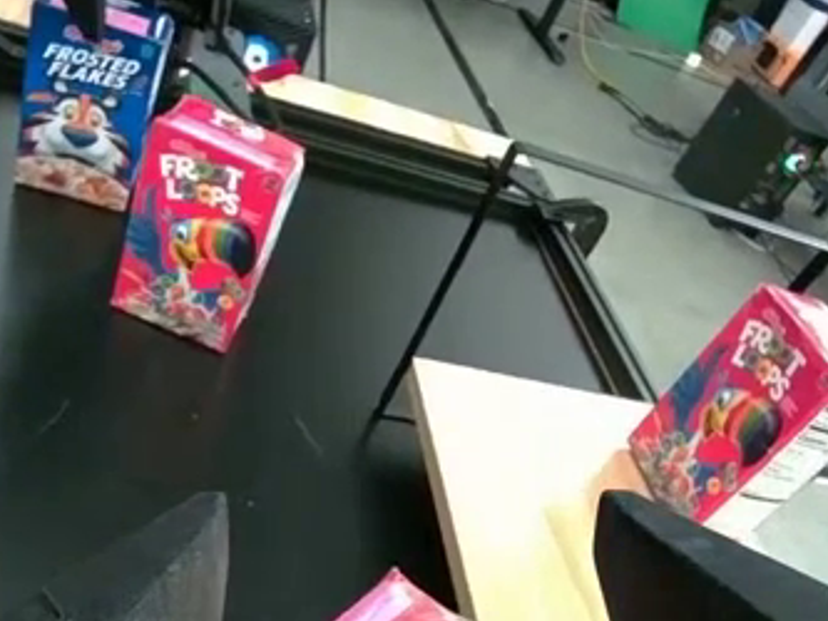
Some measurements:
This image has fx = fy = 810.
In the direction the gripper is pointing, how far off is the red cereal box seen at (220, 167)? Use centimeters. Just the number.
32.7
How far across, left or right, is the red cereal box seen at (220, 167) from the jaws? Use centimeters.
left 8.0
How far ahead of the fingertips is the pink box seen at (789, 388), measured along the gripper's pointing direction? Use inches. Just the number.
10.4
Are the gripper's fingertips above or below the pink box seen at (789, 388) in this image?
below
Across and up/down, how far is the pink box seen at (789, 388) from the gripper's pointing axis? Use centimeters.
right 19.5, down 7.5
